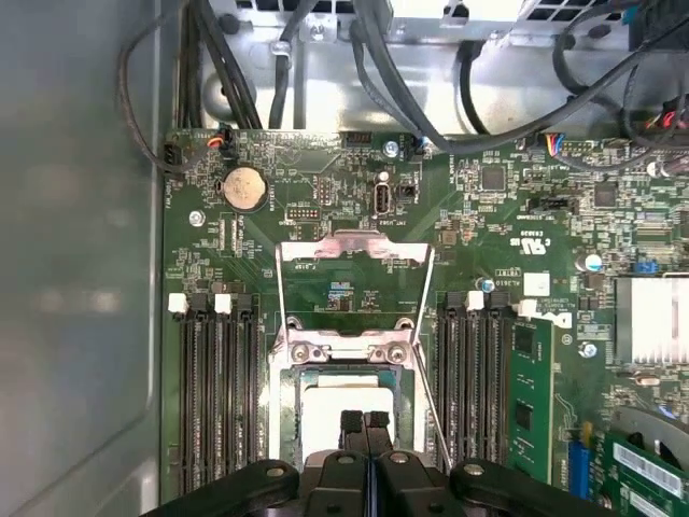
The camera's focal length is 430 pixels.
Using depth, how far is the green circuit board @ [495, 215] from the surface at [489, 97]?
2.6 inches
Could you estimate how far the green circuit board @ [495, 215] is from the camera?
8.4 inches
If I'm looking through this camera, how far away is the surface at [494, 372]?
8.2 inches
